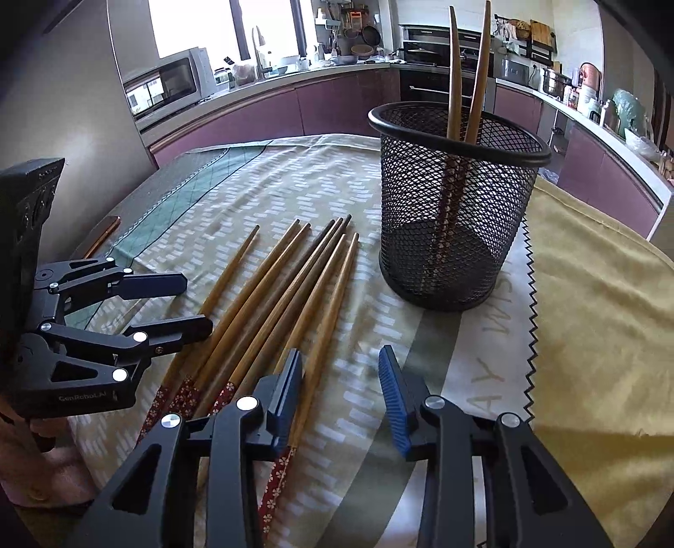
From the lens, point <366, 400> is about 12cm away.
Point <538, 375> is at a depth of 11cm.
Out of point <248, 378> and point <298, 289>, closest to the camera is point <248, 378>.
Point <298, 289> lies at a distance from point <366, 400> of about 8cm.
Between point <164, 385> and point <274, 165>, the object deeper in the scene is point <274, 165>.
The distance between the lens and point <386, 233> is 14cm.
